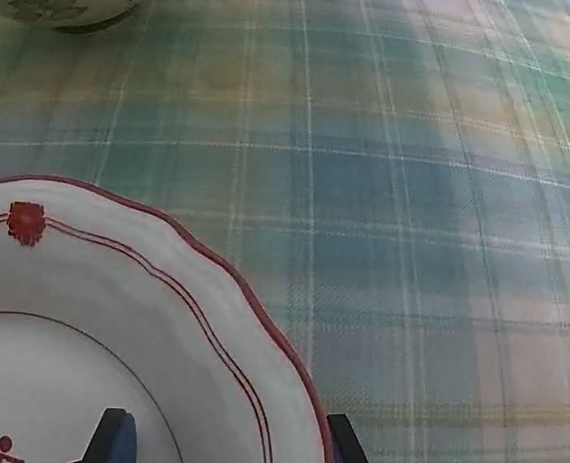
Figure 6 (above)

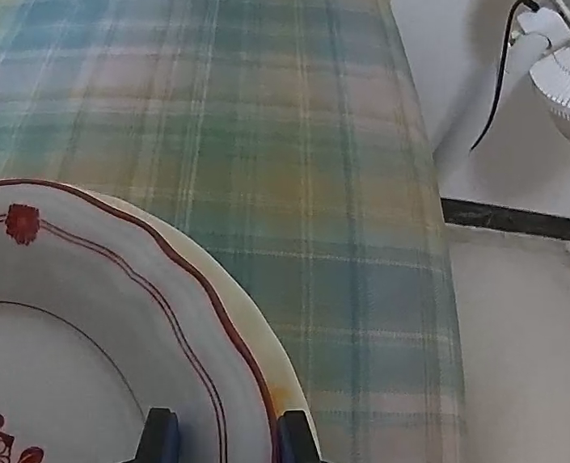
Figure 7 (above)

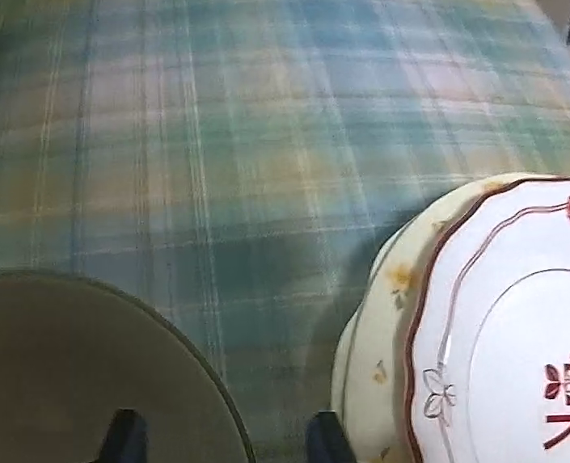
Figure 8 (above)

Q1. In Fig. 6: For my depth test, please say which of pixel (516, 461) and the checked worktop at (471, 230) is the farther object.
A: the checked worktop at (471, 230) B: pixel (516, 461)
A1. A

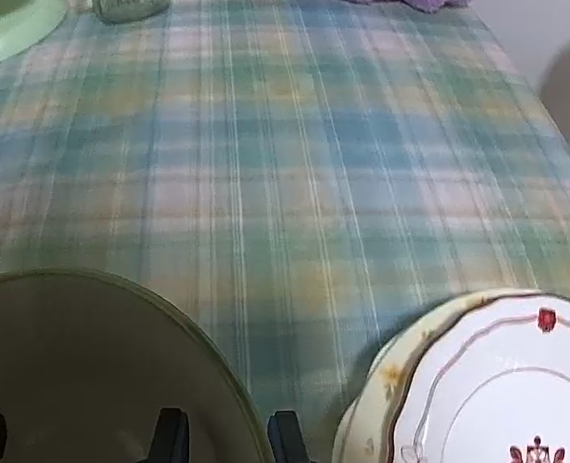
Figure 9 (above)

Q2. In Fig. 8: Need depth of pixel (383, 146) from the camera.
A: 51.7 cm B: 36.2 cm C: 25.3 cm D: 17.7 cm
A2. C

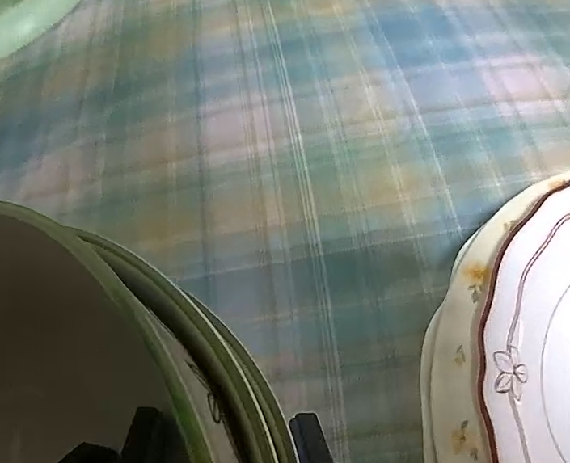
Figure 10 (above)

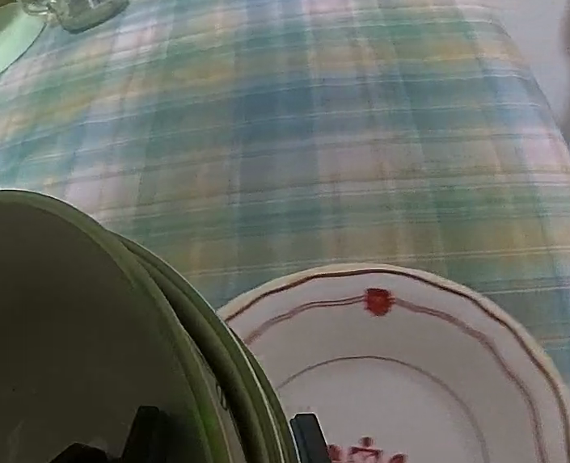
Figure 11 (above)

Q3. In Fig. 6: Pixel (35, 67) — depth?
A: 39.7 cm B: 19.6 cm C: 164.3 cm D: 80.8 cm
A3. B

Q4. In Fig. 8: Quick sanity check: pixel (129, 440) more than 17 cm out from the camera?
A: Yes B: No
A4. B

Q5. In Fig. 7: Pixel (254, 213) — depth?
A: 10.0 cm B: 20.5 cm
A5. B

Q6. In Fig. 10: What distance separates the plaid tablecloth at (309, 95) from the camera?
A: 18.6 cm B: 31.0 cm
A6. B

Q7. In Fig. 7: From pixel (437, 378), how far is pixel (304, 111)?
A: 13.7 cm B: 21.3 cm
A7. A

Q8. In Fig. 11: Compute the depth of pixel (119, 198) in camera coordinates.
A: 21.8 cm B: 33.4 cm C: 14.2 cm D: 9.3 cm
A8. B

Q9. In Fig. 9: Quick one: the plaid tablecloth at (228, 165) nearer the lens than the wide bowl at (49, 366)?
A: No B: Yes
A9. A

